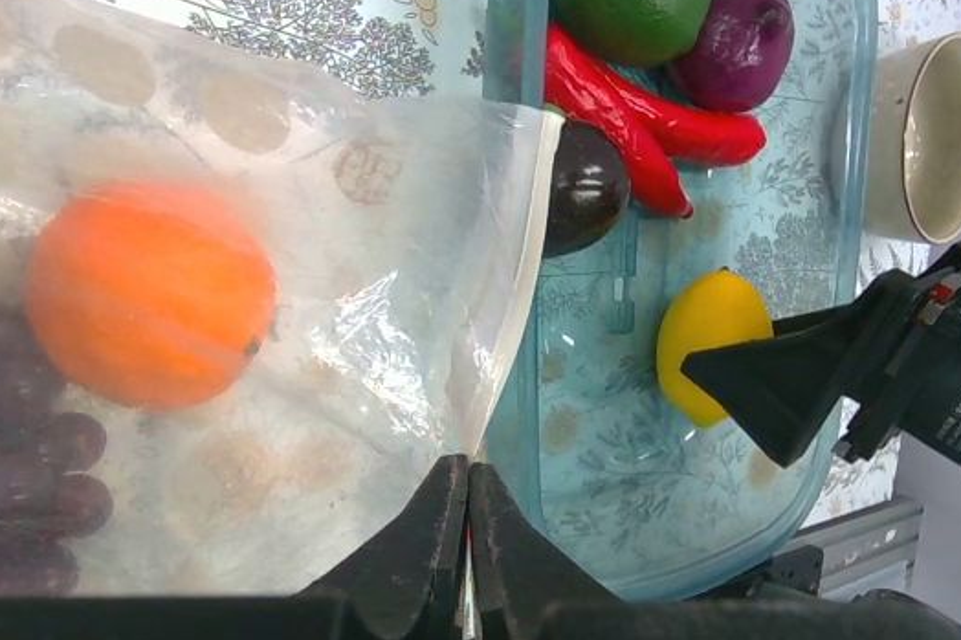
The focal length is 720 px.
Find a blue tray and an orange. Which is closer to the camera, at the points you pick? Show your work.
Blue tray: at (710, 551), depth ≈ 52.5 cm
Orange: at (149, 294), depth ≈ 21.0 cm
Compare the depths: 21.0 < 52.5
Answer: orange
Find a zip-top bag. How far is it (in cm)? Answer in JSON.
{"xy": [398, 255], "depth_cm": 31.6}
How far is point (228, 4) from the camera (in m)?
0.273
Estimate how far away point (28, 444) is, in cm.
21.9
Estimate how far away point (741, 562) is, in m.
0.519
